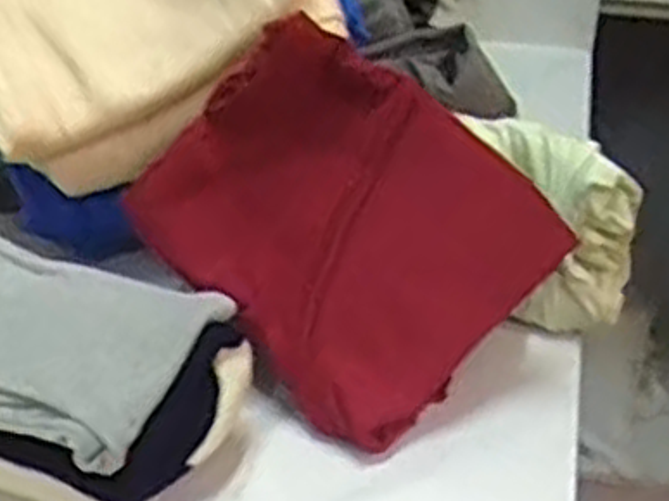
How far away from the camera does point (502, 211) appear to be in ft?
2.066

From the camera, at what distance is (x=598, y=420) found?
161.0 centimetres

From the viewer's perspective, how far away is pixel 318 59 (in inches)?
24.00

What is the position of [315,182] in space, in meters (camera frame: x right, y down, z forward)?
(-0.010, -0.036, 0.612)

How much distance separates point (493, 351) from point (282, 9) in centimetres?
25.2

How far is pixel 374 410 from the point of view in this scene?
0.614 meters

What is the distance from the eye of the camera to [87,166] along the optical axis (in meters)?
0.691

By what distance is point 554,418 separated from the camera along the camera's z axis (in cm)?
63.5

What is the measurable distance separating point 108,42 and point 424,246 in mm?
225

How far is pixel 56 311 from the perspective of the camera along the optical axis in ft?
1.897

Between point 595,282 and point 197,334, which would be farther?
point 595,282

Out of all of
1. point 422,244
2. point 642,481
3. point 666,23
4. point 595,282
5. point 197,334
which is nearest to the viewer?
point 197,334

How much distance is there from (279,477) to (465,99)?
0.971 feet

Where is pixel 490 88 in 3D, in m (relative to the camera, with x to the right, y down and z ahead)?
(0.101, -0.105, 0.747)

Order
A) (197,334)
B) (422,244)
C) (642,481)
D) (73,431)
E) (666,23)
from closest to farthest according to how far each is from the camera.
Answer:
(73,431) → (197,334) → (422,244) → (666,23) → (642,481)

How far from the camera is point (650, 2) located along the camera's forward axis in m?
1.125

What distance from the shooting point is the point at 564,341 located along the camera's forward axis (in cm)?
71.9

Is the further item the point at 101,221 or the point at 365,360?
the point at 101,221

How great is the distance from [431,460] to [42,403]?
0.669 ft

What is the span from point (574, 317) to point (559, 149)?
0.104 metres

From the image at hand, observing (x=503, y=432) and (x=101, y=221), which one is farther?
(x=101, y=221)

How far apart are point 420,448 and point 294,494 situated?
2.91 inches

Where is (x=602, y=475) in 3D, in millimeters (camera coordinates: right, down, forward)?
(380, 320, 1611)
